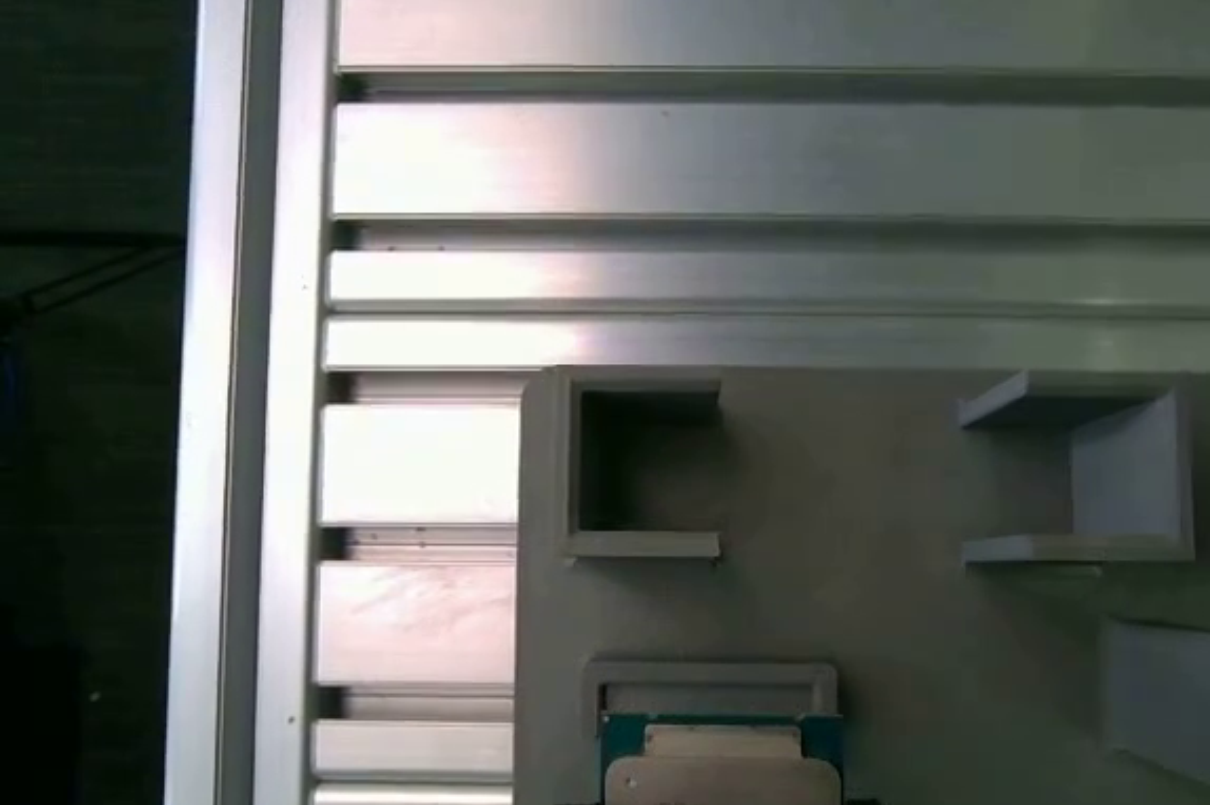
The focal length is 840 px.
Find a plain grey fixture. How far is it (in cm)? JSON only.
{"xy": [1122, 426], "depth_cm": 18.1}
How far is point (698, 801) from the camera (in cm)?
14.8
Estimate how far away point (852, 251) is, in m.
0.21
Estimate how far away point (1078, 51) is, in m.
0.22
